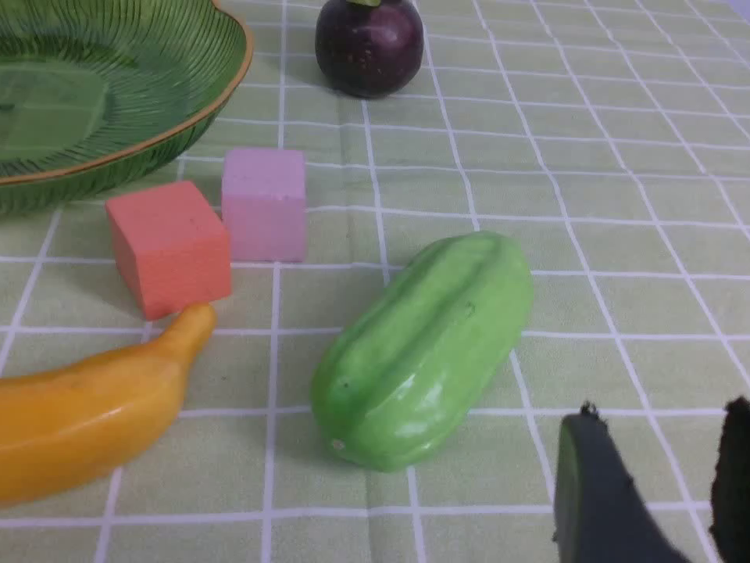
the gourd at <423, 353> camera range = 22.4 centimetres.
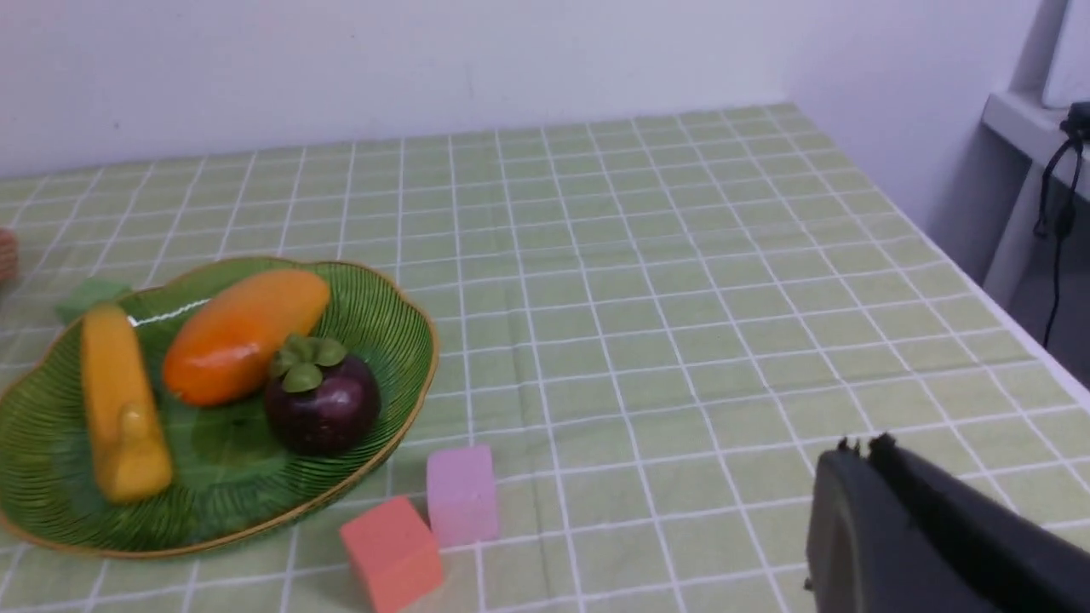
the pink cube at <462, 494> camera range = 39.7 centimetres.
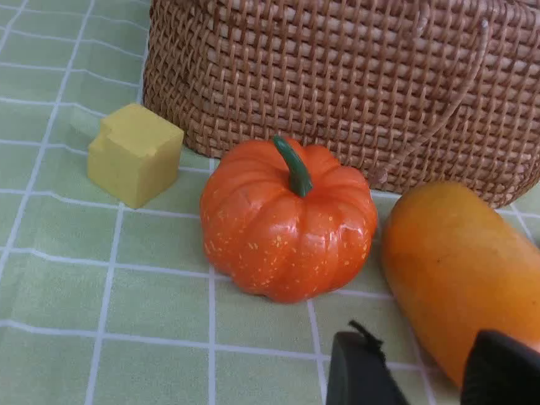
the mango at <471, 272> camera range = 23.1 centimetres.
